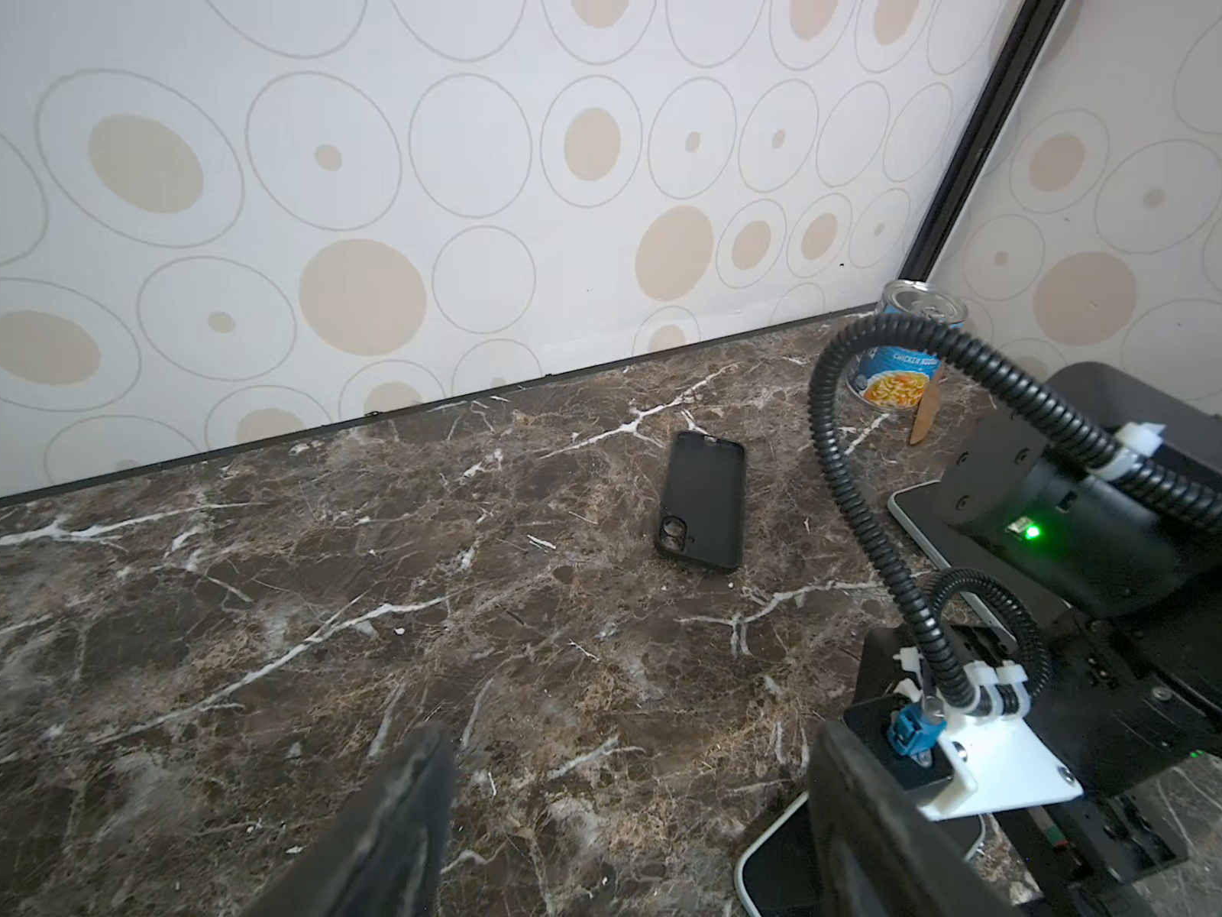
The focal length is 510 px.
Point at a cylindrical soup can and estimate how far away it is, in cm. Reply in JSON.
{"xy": [893, 374], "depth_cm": 55.7}
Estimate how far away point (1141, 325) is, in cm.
58.6
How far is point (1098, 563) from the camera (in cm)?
16.3
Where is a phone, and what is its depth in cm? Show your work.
Position in the image: (699, 520)
Opposite edges: (662, 495), (743, 505)
Apparent size = √((743 − 662)² + (505 − 495)²) = 82 px
Actual size ≈ 7.4 cm
Distance from the camera = focal length × actual size / apparent size = 510 × 7.4 / 82 = 46.0 cm
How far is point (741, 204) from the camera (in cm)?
59.6
